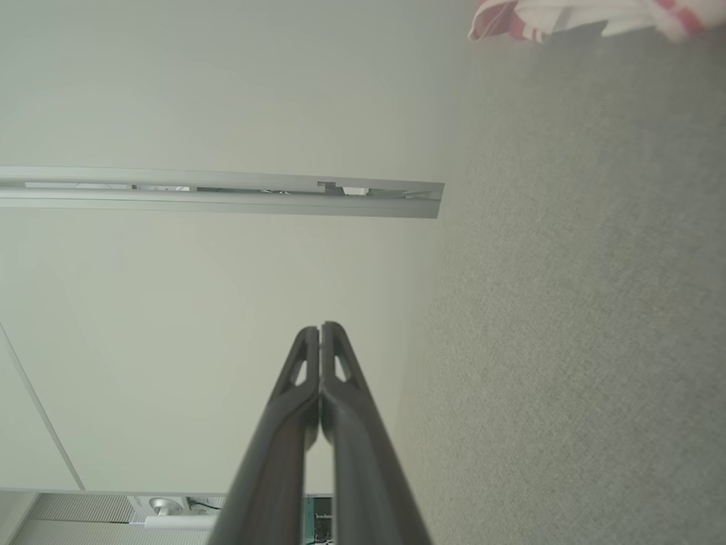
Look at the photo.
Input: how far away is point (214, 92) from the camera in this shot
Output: Roughly 24.2in.
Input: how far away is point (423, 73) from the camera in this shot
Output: Roughly 25.0in.
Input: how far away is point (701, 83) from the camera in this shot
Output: Roughly 5.8in.
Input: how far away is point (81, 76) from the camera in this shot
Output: Roughly 22.8in.
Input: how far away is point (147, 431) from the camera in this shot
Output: Roughly 38.0in.
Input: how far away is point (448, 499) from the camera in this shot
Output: Roughly 14.2in.
